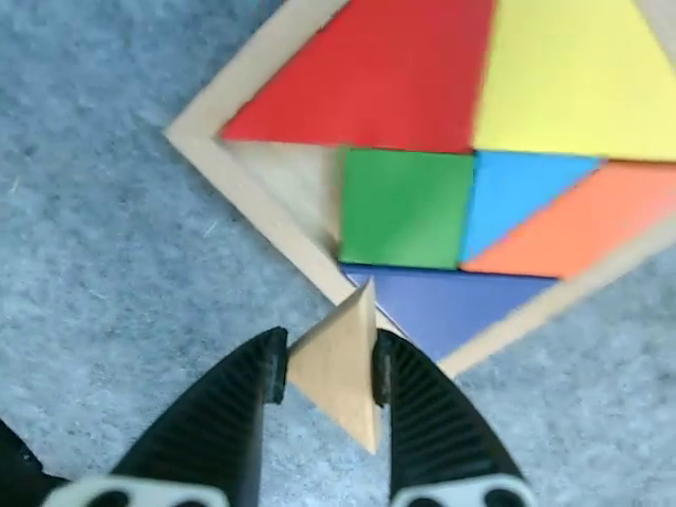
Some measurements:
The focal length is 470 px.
Is the green square near 407,206 too wide to fit between gripper fingers opened all the way to 60 mm? (yes/no) no
Seen from the wrist camera, is moving the green square near 407,206 toward the tray near 243,194 a move to the right or to the left? left
Looking at the frame, which way is the plain wooden triangle near 344,385 from the tray near 243,194, up or down? down
where is the green square near 407,206 relative to the plain wooden triangle near 344,385 in camera left/right, up/down, forward/back terms? (in mm) A rough figure will do. right 18 mm, up 46 mm and forward 16 mm
